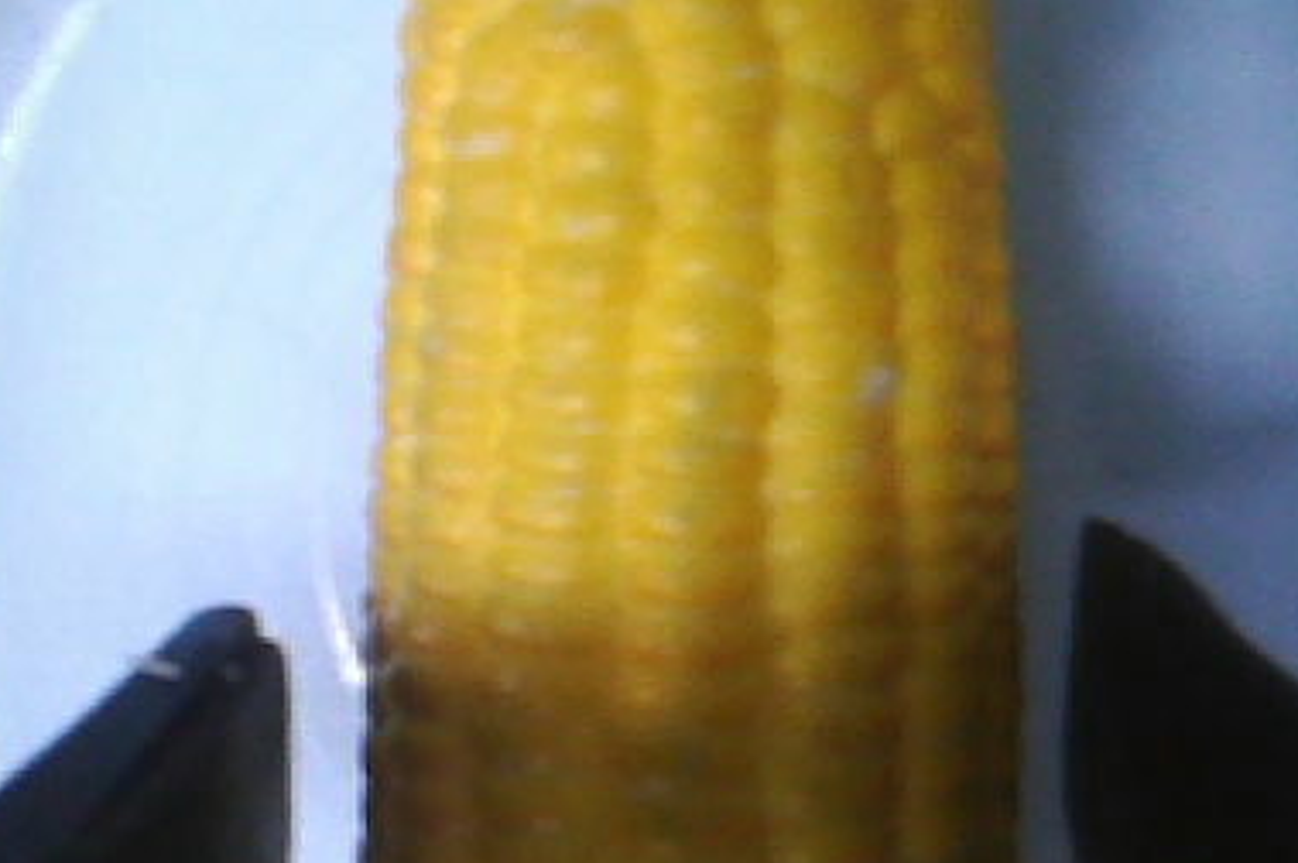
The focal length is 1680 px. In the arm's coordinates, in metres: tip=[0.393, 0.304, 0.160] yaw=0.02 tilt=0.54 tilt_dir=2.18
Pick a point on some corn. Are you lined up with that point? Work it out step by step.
Corn: at (690, 700)
Where the gripper would land: (697, 721)
Offset right in the image: about 0.003 m
Offset up in the image: about 0.004 m
Image right, in the arm's axes = (cos(yaw), sin(yaw)) = (cos(0.02), sin(0.02)) = (1.000, 0.020)
Image up, in the arm's axes = (-sin(yaw), cos(yaw)) = (-0.020, 1.000)
Move = offset right * image right + offset up * image up = 0.003 * (1.000, 0.020) + 0.004 * (-0.020, 1.000) = (0.003, 0.004) m
New position = tip + move = (0.393, 0.304) + (0.003, 0.004) = (0.396, 0.308) m
Distance to move = sqrt(0.003^2 + 0.004^2) = 0.005 m
Lined up (within 0.02 m)? 0.005 < 0.02, so yes
